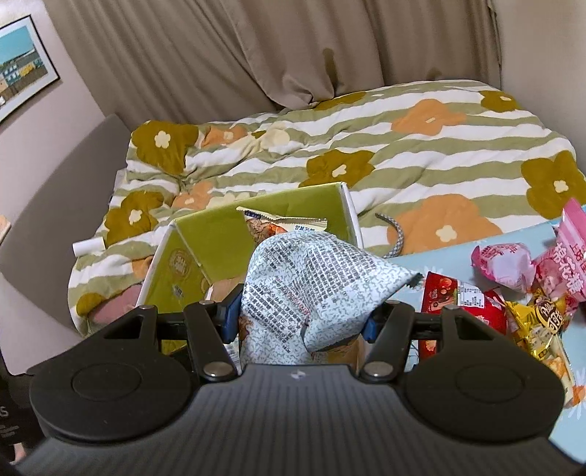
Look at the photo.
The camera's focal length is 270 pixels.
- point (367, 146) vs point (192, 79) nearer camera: point (367, 146)
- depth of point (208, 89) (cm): 125
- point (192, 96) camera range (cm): 127
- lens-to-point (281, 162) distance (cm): 93
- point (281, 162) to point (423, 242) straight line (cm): 56
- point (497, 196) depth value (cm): 57
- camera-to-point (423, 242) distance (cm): 56
